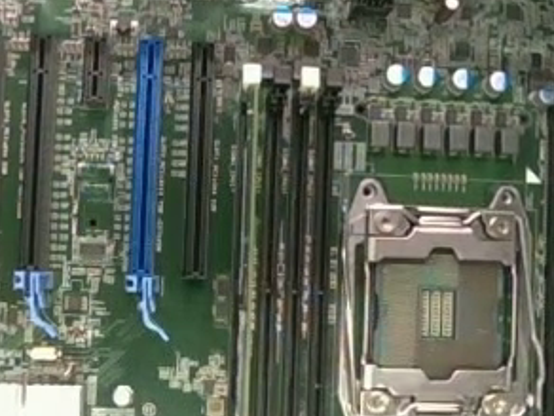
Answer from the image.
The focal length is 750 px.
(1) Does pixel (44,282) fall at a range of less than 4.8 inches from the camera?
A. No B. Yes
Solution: A
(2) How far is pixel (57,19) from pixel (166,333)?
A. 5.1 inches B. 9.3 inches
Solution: A
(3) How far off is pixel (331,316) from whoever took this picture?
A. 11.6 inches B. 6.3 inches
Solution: A
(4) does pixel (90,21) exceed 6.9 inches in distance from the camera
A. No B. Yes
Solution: B
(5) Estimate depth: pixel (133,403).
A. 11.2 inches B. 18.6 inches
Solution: A
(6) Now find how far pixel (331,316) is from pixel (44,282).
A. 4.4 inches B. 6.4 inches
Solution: A
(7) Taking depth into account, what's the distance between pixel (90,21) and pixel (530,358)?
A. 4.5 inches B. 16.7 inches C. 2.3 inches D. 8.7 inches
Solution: D
